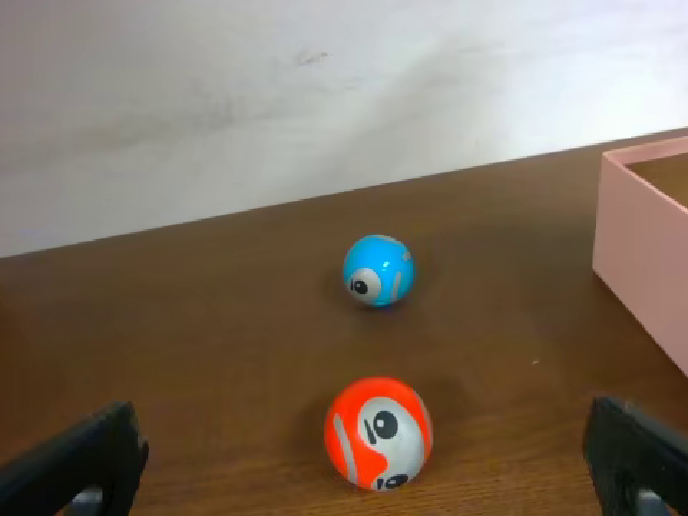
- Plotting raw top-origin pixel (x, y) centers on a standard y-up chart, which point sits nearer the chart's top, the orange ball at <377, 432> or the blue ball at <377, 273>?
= the orange ball
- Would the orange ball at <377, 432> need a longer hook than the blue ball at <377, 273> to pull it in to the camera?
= no
